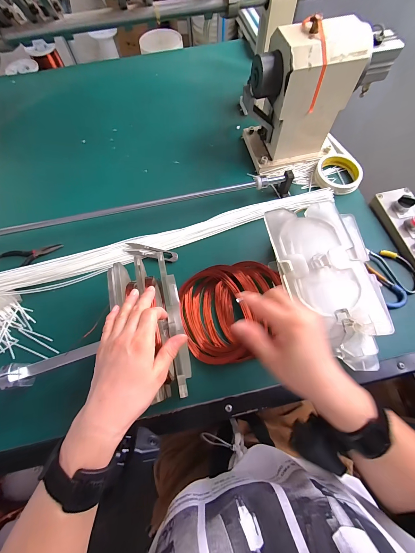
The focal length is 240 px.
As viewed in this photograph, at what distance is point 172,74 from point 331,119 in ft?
1.785

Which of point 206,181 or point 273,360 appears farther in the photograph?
point 206,181

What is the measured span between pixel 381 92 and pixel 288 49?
106.8 cm

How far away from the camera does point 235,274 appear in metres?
0.414

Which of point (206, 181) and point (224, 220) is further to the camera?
point (206, 181)

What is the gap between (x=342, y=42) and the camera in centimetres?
37.9

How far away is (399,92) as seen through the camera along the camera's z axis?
3.280ft

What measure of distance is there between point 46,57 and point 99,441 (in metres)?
2.793

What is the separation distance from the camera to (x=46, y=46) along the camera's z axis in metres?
1.897

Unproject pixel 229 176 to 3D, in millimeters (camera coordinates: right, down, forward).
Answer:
(50, -230, 548)

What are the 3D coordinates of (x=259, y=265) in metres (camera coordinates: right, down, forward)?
(0.095, -0.020, 0.434)

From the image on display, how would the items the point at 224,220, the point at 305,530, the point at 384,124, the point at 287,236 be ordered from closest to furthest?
1. the point at 305,530
2. the point at 287,236
3. the point at 224,220
4. the point at 384,124

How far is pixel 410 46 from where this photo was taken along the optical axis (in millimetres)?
908

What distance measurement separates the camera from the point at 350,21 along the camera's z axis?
1.252ft

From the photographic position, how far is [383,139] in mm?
1167

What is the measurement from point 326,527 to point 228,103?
81.2 cm

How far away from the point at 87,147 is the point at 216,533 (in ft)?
2.408

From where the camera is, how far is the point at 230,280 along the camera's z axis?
391 mm

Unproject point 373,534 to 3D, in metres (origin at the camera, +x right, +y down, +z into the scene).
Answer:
(0.132, 0.205, 0.190)

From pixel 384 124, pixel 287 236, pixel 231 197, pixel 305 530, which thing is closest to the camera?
pixel 305 530

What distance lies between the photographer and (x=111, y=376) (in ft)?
0.775

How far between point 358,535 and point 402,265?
422 millimetres
